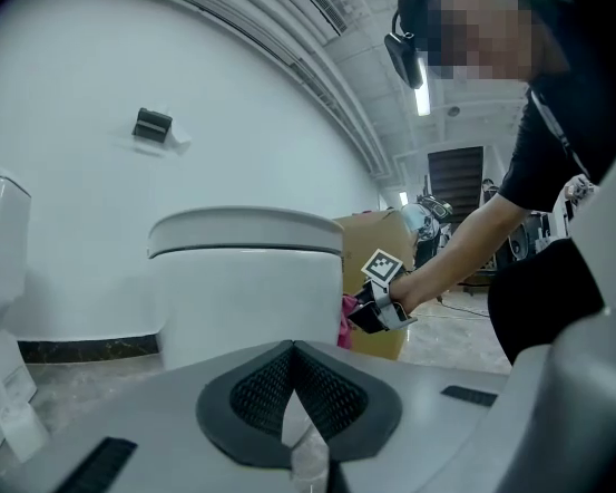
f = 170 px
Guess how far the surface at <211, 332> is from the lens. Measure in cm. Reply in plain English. The z-distance from the camera to the surface at <211, 332> is 15.3 cm.
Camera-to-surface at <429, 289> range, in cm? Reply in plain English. Measured from the camera, the surface at <429, 289> is 28.0 cm away.
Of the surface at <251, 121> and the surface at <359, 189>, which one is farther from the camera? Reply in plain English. Between the surface at <359, 189> and the surface at <251, 121>, the one lying at greater depth is the surface at <359, 189>.
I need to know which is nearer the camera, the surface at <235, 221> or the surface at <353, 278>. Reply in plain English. Checking the surface at <235, 221> against the surface at <353, 278>, the one with less depth is the surface at <235, 221>.
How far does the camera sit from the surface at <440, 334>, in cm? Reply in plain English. The surface at <440, 334> lies at roughly 79.5 cm from the camera.
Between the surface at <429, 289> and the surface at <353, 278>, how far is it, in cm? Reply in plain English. The direct distance between the surface at <353, 278> and the surface at <429, 289> works out to 45.3 cm.
